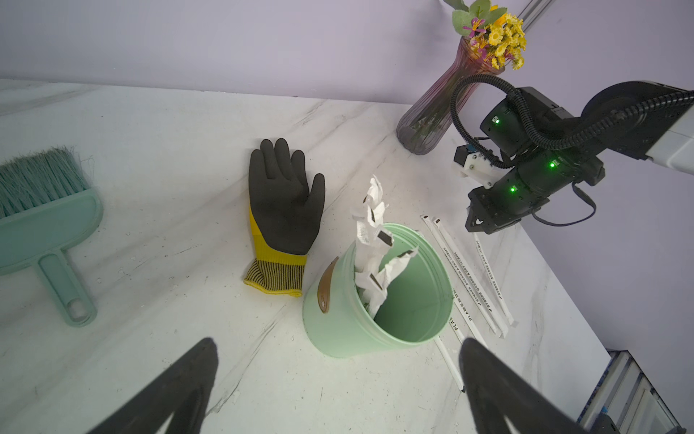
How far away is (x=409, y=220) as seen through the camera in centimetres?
47.9

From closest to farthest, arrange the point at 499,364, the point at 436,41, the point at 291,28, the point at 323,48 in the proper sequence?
the point at 499,364
the point at 291,28
the point at 323,48
the point at 436,41

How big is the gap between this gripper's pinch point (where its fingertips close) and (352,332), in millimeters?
130

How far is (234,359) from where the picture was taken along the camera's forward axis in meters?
0.27

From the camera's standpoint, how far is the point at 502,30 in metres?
0.39

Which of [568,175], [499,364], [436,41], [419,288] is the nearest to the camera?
[499,364]

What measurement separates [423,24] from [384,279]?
0.58 meters

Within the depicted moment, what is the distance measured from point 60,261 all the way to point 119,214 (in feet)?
0.22

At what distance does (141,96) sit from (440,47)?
0.62 metres

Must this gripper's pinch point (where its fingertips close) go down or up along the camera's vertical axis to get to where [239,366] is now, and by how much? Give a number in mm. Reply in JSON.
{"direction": "down", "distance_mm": 107}

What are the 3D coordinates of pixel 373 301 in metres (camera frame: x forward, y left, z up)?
(0.172, -0.023, -0.058)

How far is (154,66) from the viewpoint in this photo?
38.6 centimetres

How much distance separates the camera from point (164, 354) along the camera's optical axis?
0.25 meters

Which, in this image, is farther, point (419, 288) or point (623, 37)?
point (623, 37)

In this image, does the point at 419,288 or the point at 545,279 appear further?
the point at 545,279

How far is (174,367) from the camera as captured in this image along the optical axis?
76 mm

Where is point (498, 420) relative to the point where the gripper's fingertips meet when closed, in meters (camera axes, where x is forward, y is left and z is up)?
(-0.015, -0.052, -0.013)

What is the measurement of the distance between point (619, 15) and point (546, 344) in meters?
0.63

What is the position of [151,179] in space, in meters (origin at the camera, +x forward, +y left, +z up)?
(0.323, 0.251, 0.042)

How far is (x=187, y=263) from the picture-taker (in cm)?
29.5

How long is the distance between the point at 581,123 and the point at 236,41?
49.3 centimetres

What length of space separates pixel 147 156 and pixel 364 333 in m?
0.36

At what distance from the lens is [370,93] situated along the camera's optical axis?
2.028 feet

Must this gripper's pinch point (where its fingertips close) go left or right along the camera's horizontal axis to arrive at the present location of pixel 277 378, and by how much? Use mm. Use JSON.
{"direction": "left", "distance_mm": 73}

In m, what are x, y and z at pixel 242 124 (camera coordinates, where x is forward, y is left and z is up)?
(0.424, 0.171, 0.145)

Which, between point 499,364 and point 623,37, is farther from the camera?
point 623,37

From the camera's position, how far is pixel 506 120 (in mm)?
323
